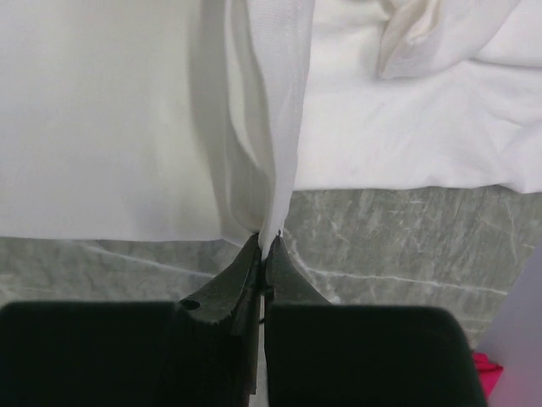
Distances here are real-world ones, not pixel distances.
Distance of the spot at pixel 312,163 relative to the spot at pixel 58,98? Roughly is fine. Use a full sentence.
The spot at pixel 58,98 and the spot at pixel 312,163 sit about 0.14 m from each other.
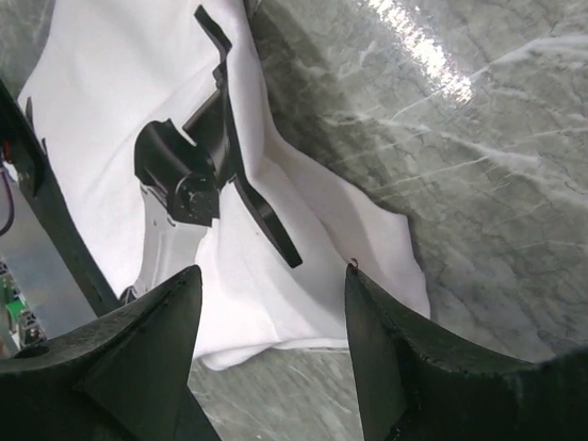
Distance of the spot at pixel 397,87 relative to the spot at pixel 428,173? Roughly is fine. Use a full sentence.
The spot at pixel 428,173 and the spot at pixel 397,87 sit about 0.03 m from each other.
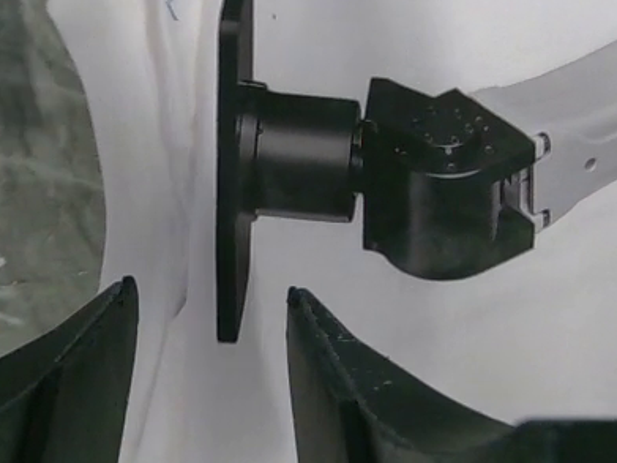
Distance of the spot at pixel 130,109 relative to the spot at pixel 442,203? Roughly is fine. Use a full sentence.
The spot at pixel 442,203 and the spot at pixel 130,109 sit about 0.11 m from each other.
